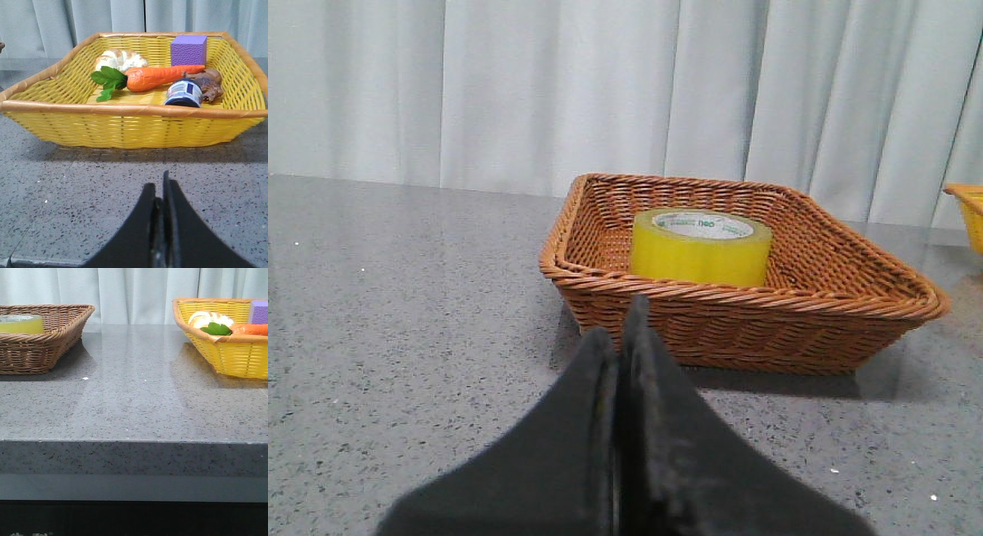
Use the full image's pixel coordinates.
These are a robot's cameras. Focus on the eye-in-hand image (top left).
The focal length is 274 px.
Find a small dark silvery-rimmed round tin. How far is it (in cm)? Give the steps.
Position in the image: (184, 92)
Opposite edges: (167, 91), (202, 94)
Size in pixels = sqrt((202 - 167)**2 + (94 - 91)**2) = 35 px
Real size ~ 4.4 cm
Depth = focal length * real size / size in pixels = 274 * 4.4 / 35 = 34.4 cm
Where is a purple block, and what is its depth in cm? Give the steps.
Position in the image: (189, 50)
Opposite edges: (170, 50), (206, 50)
Size in pixels = 206 - 170 = 36 px
Real size ~ 6.4 cm
Depth = focal length * real size / size in pixels = 274 * 6.4 / 36 = 48.7 cm
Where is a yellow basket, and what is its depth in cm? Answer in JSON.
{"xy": [136, 126], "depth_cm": 26.4}
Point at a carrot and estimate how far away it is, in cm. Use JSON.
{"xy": [161, 77], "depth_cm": 45.7}
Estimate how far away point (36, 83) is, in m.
0.355
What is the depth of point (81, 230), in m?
0.211
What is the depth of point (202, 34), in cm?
56.6
